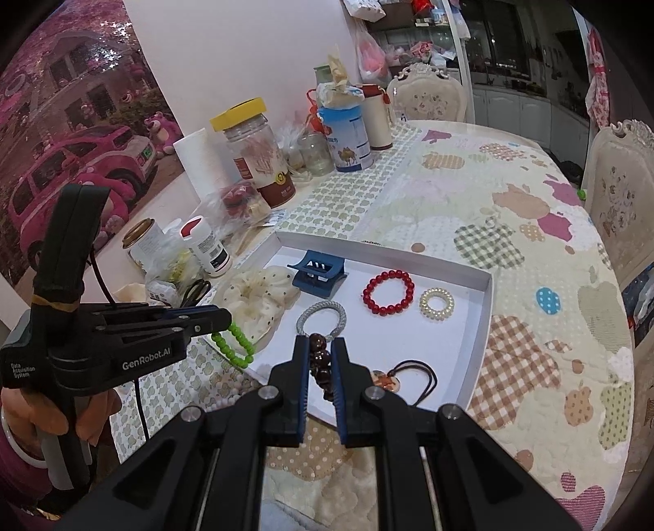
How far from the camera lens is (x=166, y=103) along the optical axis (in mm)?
379

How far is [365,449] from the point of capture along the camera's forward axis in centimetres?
18.9

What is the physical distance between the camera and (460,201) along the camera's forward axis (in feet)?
1.252

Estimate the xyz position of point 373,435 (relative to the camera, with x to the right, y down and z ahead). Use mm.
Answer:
(18, 48, 65)

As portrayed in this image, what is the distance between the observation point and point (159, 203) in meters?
0.450

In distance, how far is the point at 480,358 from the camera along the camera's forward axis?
0.182 meters

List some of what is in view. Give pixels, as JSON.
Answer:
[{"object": "dark brown bead bracelet", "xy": [321, 362]}]

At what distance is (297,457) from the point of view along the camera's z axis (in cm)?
19.9

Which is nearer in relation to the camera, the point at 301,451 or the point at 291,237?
the point at 301,451

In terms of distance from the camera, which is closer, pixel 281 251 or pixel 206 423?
pixel 206 423

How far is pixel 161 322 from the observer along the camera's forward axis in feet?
0.450

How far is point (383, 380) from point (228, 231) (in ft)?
1.318

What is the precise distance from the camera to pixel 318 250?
1.271ft

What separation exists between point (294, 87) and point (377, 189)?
1.846ft

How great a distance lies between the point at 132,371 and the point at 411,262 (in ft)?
0.993

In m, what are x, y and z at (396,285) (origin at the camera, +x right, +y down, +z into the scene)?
(0.102, 0.007, 0.303)

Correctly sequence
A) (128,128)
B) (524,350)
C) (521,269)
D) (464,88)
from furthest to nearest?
1. (464,88)
2. (128,128)
3. (521,269)
4. (524,350)

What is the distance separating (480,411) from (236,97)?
80.3 centimetres
